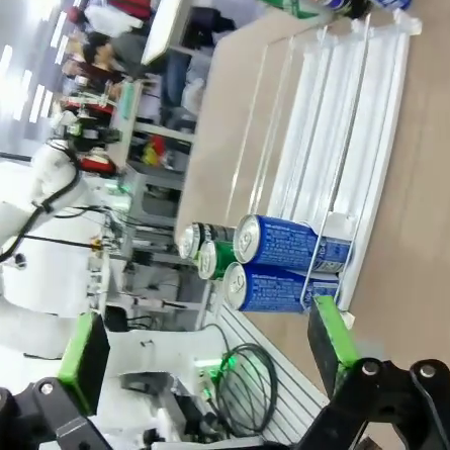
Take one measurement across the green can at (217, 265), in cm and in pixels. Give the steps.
Actual size ≈ 4.6 cm
Edges: (217, 241), (217, 279)
Size in the image = 279 − 241 = 38 px
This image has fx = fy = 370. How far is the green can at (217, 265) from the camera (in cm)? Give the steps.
Depth = focal length × actual size ÷ size in the image = 370 × 4.6 ÷ 38 = 44.8 cm
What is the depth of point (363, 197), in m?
0.406
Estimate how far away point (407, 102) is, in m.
0.368
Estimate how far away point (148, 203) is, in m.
2.738
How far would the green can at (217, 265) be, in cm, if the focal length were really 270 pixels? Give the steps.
Depth = focal length × actual size ÷ size in the image = 270 × 4.6 ÷ 38 = 32.7 cm
